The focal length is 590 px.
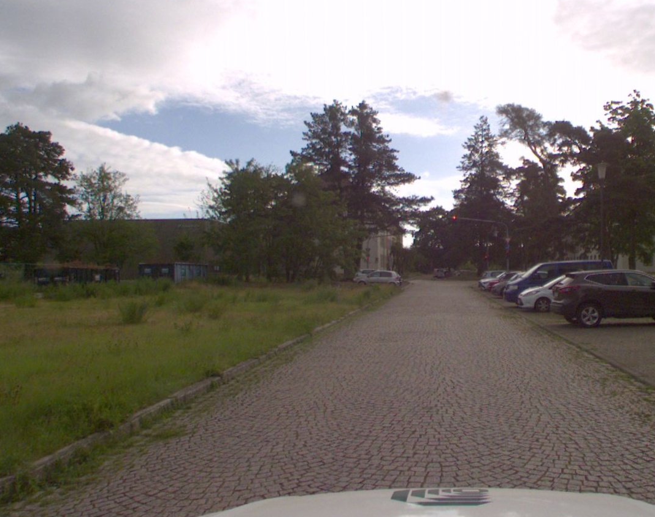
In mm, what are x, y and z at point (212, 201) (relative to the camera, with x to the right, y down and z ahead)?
(-8550, -4444, 49569)

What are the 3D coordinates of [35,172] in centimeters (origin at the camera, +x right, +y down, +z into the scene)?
(-3348, -1005, 7804)

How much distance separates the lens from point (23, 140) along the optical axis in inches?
2979

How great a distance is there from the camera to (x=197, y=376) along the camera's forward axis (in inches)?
340

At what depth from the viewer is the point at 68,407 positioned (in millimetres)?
6495

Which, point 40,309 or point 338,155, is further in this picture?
point 338,155

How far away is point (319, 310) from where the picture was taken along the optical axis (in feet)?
70.7

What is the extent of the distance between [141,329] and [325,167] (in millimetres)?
51686

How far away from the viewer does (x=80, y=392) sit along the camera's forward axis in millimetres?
6983

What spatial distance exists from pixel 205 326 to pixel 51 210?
214 feet

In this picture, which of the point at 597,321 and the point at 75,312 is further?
the point at 75,312

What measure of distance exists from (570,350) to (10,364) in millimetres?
9540

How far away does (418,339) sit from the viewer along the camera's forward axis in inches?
523

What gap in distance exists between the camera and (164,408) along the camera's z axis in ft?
23.8

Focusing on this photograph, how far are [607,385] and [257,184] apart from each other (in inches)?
1631

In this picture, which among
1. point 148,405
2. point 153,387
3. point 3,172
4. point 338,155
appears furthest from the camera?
point 3,172

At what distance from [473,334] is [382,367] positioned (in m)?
4.91

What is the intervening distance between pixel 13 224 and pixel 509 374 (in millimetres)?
80532

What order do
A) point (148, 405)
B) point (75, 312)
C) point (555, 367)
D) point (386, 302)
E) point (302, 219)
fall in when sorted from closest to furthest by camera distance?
point (148, 405), point (555, 367), point (75, 312), point (386, 302), point (302, 219)

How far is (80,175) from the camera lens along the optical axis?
77.4 meters

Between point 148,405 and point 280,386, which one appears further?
point 280,386

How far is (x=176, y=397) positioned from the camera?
7.66 meters

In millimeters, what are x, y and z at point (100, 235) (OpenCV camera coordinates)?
(-25591, -2628, 75789)
